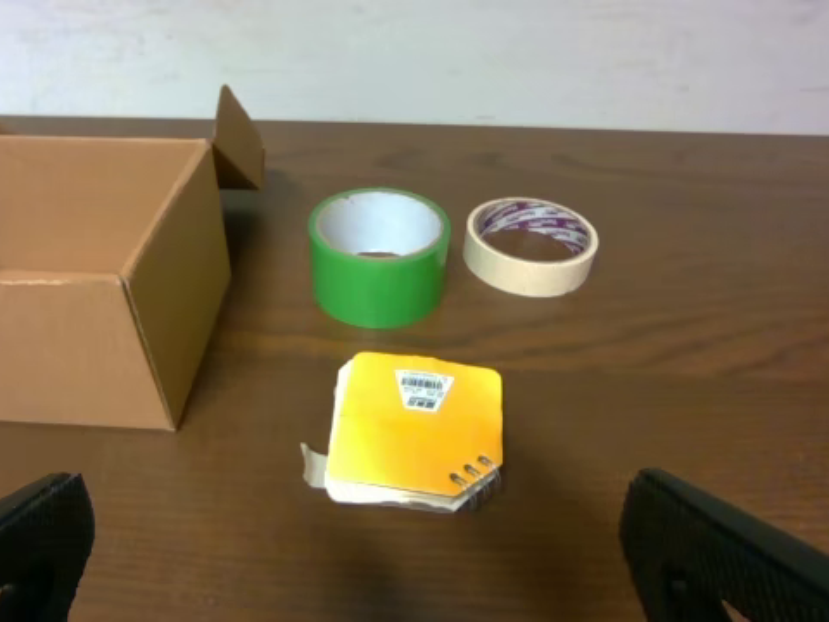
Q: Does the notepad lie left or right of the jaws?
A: Right
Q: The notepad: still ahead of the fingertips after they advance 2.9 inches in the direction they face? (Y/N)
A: Y
